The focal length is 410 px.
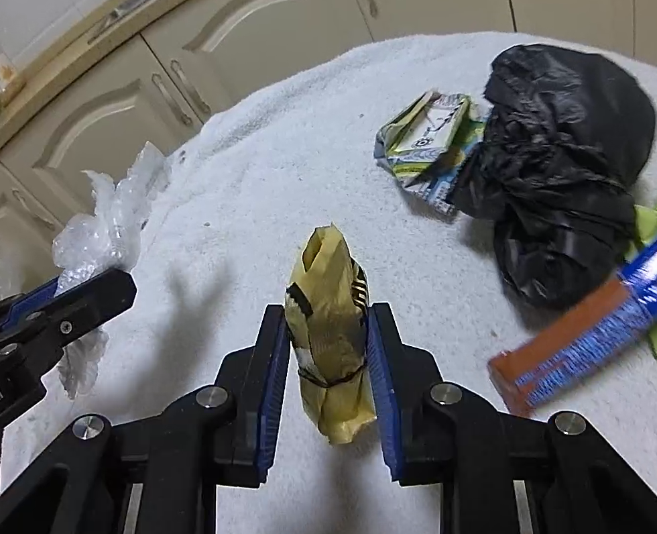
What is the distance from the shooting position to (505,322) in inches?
6.24

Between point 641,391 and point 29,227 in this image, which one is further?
point 29,227

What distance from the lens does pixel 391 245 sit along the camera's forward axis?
0.203 meters

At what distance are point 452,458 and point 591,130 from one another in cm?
12.3

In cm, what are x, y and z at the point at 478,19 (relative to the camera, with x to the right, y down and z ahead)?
(38.3, -60.7, 85.2)

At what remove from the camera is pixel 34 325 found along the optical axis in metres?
0.127

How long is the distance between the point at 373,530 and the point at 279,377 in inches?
3.39

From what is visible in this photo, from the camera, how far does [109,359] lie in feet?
0.772

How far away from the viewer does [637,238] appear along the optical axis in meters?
0.130

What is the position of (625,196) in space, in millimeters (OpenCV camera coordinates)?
(112, -22, 126)

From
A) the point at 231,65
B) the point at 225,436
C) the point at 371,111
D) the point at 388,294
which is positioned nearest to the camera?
the point at 225,436

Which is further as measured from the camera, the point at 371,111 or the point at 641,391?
the point at 371,111

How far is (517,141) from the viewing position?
0.457 feet

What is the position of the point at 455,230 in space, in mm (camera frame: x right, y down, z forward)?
(61, -17, 193)

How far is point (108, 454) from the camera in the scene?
66 millimetres

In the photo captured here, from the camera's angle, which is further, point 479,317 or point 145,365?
point 145,365

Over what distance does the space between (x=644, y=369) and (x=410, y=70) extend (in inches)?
9.89

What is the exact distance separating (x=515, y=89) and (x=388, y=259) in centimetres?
9.8

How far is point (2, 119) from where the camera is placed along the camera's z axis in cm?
70.8

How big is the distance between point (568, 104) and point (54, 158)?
0.926 metres

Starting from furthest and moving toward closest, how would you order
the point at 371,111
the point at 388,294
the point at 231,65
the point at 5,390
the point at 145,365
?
1. the point at 231,65
2. the point at 371,111
3. the point at 145,365
4. the point at 388,294
5. the point at 5,390

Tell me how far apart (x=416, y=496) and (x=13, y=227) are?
104.4 centimetres

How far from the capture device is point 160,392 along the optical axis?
0.207m
